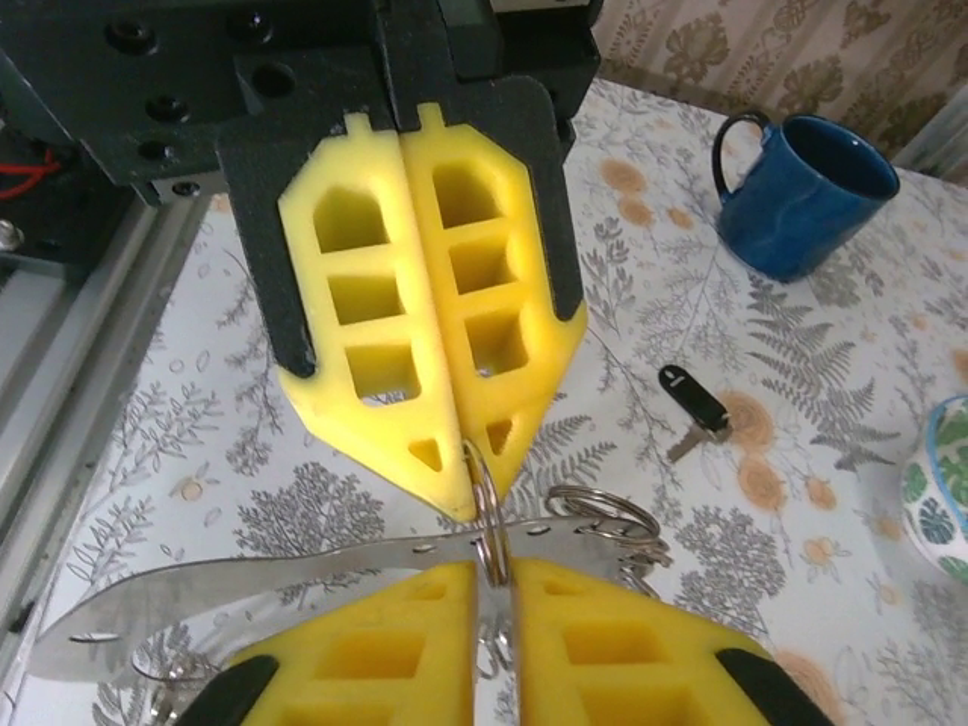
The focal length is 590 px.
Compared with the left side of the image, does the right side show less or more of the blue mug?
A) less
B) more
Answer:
B) more
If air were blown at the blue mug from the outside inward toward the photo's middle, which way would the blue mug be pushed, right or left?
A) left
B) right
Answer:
A) left
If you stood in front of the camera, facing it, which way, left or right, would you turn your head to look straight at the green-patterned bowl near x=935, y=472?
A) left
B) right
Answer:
A) left
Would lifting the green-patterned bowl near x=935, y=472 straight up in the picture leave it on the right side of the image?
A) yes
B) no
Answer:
A) yes
